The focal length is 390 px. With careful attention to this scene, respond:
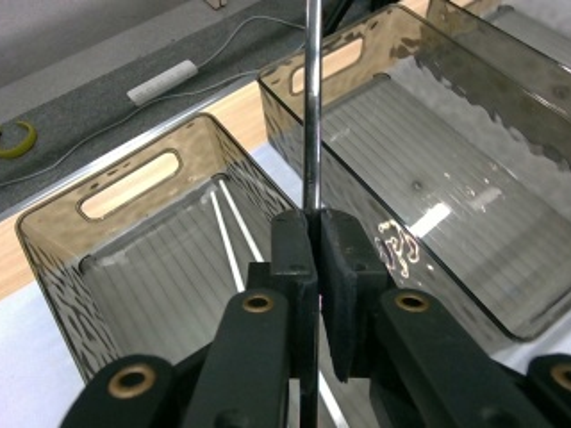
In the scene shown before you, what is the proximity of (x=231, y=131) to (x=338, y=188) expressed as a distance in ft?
0.47

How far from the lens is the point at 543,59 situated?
304 mm

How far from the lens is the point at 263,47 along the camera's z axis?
1.48m

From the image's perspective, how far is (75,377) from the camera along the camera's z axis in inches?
10.77

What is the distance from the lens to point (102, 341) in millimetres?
261

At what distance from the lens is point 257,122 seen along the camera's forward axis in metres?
0.39

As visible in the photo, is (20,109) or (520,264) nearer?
(520,264)

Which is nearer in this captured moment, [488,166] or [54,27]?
[488,166]

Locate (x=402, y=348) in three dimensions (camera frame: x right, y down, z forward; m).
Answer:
(0.018, 0.021, 0.060)

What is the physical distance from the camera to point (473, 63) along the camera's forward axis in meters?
0.31

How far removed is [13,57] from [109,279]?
1710 mm

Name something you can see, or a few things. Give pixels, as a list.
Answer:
- rod (313, 107)

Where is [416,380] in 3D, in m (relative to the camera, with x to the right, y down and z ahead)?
(0.019, 0.024, 0.055)

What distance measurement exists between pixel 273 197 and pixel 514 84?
0.659ft

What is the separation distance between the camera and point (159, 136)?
0.937 ft

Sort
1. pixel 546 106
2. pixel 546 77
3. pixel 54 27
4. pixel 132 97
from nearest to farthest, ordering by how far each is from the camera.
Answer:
pixel 546 106
pixel 546 77
pixel 132 97
pixel 54 27

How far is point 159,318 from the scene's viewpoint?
29.0 centimetres

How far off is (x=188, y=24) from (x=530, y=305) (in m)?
1.66
